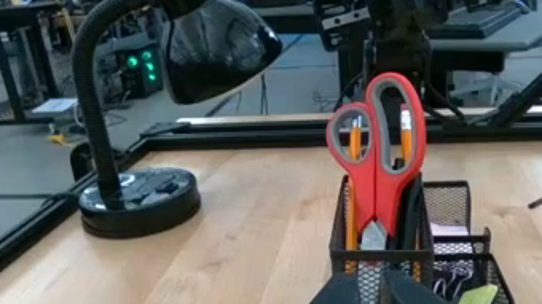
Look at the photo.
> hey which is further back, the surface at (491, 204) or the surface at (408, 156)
surface at (491, 204)
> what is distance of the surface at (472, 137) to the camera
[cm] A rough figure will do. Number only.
68
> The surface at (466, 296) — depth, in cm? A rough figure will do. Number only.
30
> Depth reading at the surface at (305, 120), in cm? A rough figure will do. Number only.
79
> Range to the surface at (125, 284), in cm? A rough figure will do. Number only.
44
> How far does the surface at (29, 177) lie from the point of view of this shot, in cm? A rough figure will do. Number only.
324
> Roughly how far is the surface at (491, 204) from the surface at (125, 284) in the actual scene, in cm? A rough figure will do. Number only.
35
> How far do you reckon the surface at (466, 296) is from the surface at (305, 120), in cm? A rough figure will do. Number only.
51
